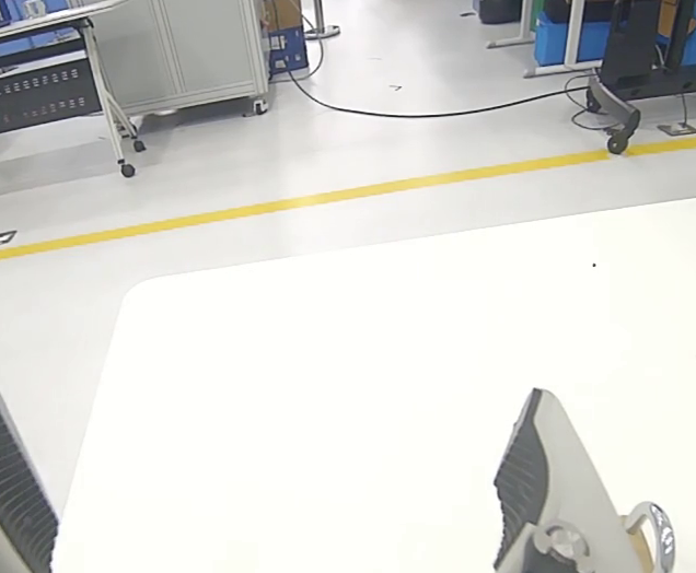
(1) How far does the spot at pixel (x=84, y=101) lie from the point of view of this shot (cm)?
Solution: 251.9
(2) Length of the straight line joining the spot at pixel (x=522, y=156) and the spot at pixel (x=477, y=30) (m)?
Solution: 2.146
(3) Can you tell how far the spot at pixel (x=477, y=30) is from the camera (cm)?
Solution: 407.2
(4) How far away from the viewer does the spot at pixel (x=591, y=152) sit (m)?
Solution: 2.304
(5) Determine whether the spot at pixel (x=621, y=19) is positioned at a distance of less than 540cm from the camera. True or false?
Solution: True
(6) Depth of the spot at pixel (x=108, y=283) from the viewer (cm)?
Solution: 185.4
